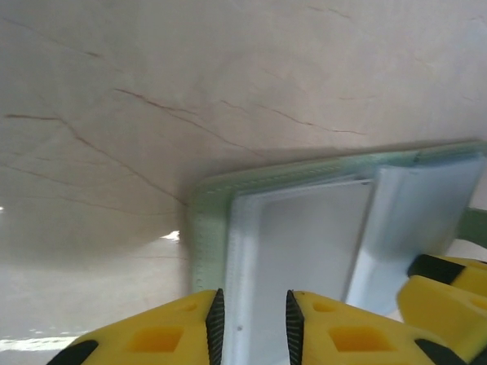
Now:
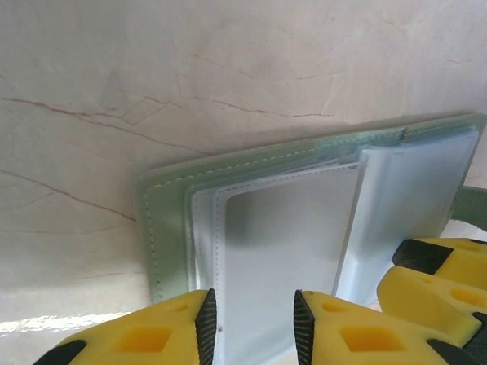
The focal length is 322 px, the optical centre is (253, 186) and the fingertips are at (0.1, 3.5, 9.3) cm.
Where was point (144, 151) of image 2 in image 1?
[210, 146]
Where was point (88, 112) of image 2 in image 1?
[174, 107]
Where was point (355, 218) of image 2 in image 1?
[368, 229]
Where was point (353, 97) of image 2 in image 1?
[383, 120]
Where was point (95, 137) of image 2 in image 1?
[175, 129]
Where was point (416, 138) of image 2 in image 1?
[429, 161]
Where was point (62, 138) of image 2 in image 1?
[149, 127]
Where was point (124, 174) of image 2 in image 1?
[190, 165]
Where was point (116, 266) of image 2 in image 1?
[167, 250]
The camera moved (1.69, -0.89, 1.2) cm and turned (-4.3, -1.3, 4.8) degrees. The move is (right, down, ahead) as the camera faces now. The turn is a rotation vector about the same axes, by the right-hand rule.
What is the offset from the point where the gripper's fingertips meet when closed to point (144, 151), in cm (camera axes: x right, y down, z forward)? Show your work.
Same point in image 1: (210, 146)
Lens distortion: small
With the camera's turn undone = (210, 146) rotated by (4.3, 1.3, -4.8) degrees = (213, 125)
Shift in x = 213 - 144 = 69 px
Pixels from centre = 213 - 253 = -40 px
Depth = (focal length × move right - pixels from centre × move ahead) / shift = (322 × 1.69 - (-40) × 1.2) / 69 = (544.18 - (-48)) / 69 = 592.18 / 69 = 8.6 cm
Right of the camera = (x - centre x) × depth / focal length = (144 - 253) × 8.6 / 322 = -2.9 cm
Down from the camera = (y - centre y) × depth / focal length = (151 - 186) × 8.6 / 322 = -0.9 cm
From the fingertips = (right, down, depth) - fingertips = (-2.9, -0.9, 8.6) - (0.1, 3.5, 9.3) = (-3.0, -4.4, -0.7) cm
Between the fingers? no
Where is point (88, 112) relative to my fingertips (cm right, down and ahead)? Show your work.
Same point in image 1: (174, 107)
Lens distortion: small
With the camera's turn undone = (174, 107) rotated by (4.3, 1.3, -4.8) degrees = (173, 88)
Shift in x = 173 - 88 = 85 px
Pixels from centre = 173 - 253 = -80 px
Depth = (focal length × move right - pixels from centre × move ahead) / shift = (322 × 1.69 - (-80) × 1.2) / 85 = (544.18 - (-96)) / 85 = 640.18 / 85 = 7.5 cm
Right of the camera = (x - centre x) × depth / focal length = (88 - 253) × 7.5 / 322 = -3.8 cm
Down from the camera = (y - centre y) × depth / focal length = (112 - 186) × 7.5 / 322 = -1.7 cm
From the fingertips = (right, down, depth) - fingertips = (-3.8, -1.7, 7.5) - (0.1, 3.5, 9.3) = (-3.9, -5.2, -1.8) cm
Between the fingers? no
